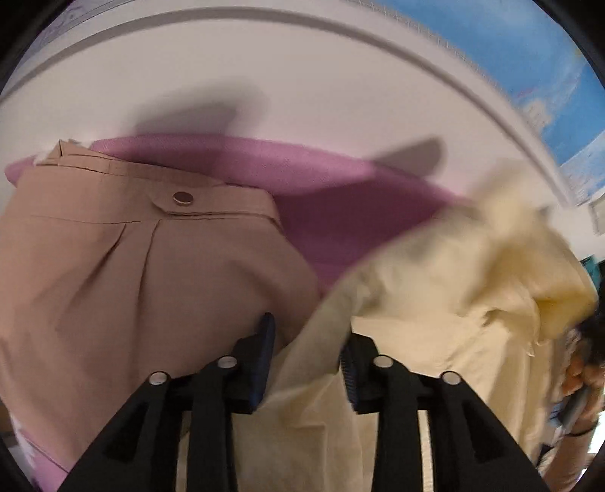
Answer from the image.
Locate a folded tan garment and estimate the distance from the camera (cm). (132, 284), 9.2 centimetres
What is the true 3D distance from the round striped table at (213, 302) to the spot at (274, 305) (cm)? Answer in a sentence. The camera can't see the round striped table from here.
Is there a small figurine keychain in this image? Nope.
